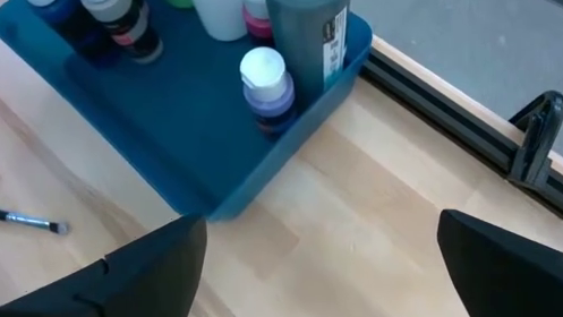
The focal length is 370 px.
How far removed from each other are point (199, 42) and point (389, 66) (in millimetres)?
176

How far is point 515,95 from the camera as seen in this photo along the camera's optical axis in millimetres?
1158

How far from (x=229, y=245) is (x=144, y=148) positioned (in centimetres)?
11.4

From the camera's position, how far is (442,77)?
120.7 cm

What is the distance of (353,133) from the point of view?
0.308m

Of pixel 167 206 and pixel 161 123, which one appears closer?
pixel 167 206

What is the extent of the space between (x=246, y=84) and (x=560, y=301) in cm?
20.0

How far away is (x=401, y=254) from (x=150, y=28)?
0.927ft

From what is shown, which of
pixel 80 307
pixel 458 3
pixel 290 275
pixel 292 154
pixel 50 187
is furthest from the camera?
pixel 458 3

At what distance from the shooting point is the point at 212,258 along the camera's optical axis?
0.289 m

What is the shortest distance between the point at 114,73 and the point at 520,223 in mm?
371

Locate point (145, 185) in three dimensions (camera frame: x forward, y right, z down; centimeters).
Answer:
(31.6, -11.4, 2.3)

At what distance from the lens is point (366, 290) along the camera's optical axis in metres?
0.268

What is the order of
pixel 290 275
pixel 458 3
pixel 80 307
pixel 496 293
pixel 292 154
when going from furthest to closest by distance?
1. pixel 458 3
2. pixel 292 154
3. pixel 290 275
4. pixel 496 293
5. pixel 80 307

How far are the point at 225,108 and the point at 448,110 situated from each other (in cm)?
18.5

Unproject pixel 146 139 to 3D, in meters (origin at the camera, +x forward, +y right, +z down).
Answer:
(0.328, -0.118, -0.016)

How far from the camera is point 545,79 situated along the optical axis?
1.164 metres

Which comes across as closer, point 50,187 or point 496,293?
point 496,293

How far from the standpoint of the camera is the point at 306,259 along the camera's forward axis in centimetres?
28.0

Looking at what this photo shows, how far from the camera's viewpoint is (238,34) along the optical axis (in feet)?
1.119

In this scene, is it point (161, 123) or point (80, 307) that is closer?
point (80, 307)

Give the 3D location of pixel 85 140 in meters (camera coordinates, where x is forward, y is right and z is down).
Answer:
(0.335, -0.174, -0.016)

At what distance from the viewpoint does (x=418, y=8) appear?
1305 mm
